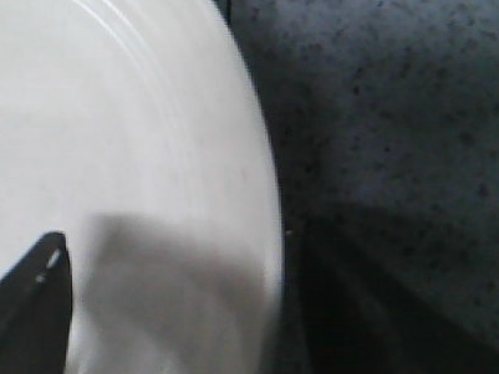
The plate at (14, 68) lies to the gripper's left.
Ignoring sideways offset, the plate is ahead of the fingertips along the gripper's axis by 49mm.
To be aimed dead at the plate, I should move in my camera view up.
